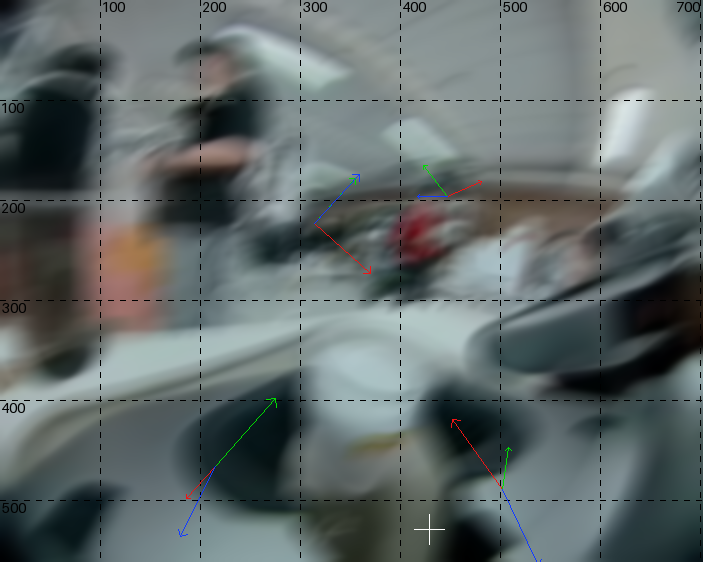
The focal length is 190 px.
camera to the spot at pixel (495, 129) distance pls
6.4 feet.
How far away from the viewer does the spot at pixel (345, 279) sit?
14.3 feet.
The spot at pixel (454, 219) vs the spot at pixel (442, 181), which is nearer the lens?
The spot at pixel (442, 181).
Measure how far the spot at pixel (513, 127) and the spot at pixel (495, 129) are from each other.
0.9 feet.
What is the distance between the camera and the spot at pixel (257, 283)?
9.7 feet.
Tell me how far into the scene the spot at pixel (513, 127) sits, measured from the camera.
5.8 feet.
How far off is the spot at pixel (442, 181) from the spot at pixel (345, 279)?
10.7 feet.
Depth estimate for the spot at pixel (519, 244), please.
7.8 feet.
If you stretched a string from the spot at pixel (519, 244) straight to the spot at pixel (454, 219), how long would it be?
5.2 feet.
